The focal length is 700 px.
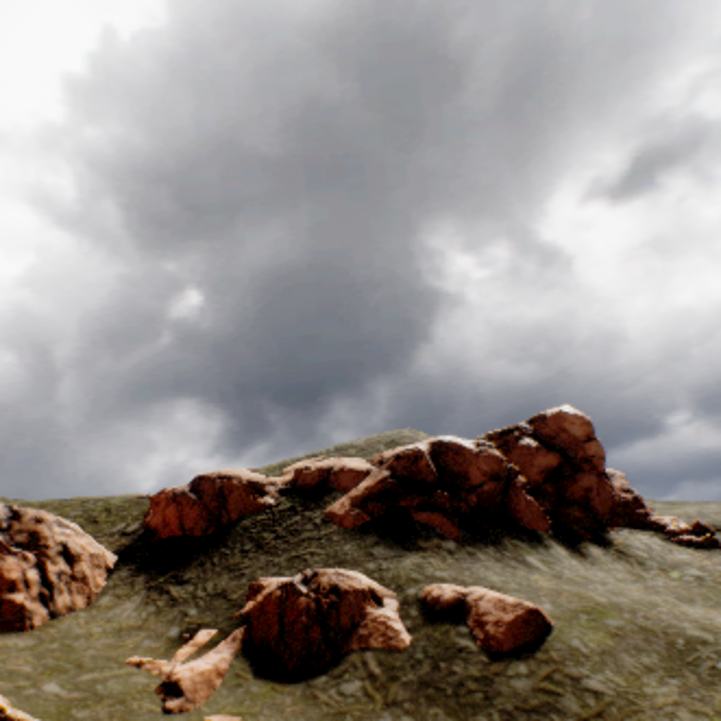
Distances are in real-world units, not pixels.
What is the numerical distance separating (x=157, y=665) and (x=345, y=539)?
1076 centimetres

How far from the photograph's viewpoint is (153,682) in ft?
81.6

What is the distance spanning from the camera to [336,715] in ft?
73.3

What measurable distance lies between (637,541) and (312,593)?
22.9m

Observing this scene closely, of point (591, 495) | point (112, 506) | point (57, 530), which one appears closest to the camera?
point (57, 530)

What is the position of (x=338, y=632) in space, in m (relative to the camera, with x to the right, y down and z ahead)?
(-0.90, 11.02, 26.51)

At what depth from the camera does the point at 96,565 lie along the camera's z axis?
34537 mm

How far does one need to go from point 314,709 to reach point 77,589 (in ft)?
52.9

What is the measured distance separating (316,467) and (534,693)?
19.9 m

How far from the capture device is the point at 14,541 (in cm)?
3223

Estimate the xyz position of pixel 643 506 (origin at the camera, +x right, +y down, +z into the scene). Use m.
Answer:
(18.24, 9.93, 45.79)

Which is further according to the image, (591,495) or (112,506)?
(112,506)

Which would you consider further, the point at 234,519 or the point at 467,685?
the point at 234,519

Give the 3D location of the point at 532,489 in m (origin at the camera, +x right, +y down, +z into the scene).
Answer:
(10.67, 8.48, 43.92)

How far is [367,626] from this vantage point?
87.3 ft

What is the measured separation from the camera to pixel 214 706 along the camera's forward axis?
23261 mm

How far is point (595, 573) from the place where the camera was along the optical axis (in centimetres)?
3461

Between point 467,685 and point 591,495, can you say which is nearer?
point 467,685

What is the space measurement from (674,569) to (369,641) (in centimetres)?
2033

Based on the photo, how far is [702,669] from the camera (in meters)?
24.4

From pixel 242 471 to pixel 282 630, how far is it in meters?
15.1

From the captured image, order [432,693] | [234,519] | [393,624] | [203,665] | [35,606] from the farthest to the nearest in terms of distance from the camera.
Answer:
[234,519] > [35,606] > [393,624] > [203,665] > [432,693]

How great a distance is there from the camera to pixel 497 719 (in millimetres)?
21422
